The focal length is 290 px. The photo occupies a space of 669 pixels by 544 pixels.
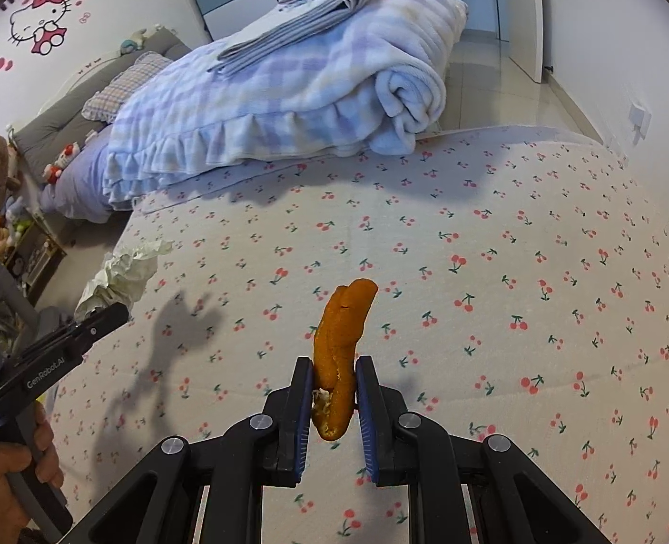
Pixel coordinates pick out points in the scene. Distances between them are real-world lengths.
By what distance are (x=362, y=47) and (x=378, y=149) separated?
12.0 cm

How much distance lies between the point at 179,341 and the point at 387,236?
0.698 ft

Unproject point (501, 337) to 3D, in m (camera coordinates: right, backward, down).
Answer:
(0.116, -0.176, 0.044)

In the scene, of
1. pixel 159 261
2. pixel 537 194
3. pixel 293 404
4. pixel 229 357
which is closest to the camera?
pixel 293 404

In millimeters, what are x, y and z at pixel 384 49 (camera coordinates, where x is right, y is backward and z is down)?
(41, -190, -186)

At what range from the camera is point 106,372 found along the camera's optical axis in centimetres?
23.7

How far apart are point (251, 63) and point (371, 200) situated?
0.220 metres

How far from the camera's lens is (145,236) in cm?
36.4

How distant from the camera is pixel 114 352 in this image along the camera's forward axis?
9.86 inches

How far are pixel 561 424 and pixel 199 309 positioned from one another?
0.311m

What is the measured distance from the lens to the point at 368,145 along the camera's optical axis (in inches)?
11.91

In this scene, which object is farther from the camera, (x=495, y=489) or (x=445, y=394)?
(x=445, y=394)

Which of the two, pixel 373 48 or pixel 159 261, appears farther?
pixel 159 261

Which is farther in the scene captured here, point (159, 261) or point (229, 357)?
point (159, 261)

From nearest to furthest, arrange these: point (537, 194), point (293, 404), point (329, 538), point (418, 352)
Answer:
point (293, 404) < point (329, 538) < point (418, 352) < point (537, 194)

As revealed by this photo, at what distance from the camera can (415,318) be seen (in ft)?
0.664

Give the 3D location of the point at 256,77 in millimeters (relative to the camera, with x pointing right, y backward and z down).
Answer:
(-87, -269, -220)

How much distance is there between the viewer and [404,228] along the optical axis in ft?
0.835

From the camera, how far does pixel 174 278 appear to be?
29.2 centimetres

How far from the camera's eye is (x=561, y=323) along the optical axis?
0.167 metres

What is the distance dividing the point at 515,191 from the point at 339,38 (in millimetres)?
237

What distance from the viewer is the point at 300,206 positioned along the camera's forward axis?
1.008 ft
